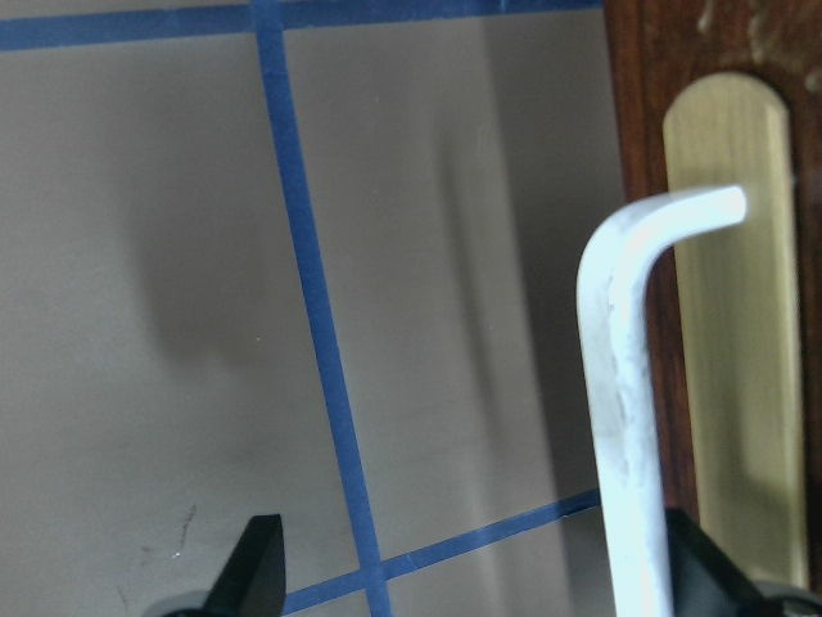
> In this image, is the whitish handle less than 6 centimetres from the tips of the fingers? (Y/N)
N.
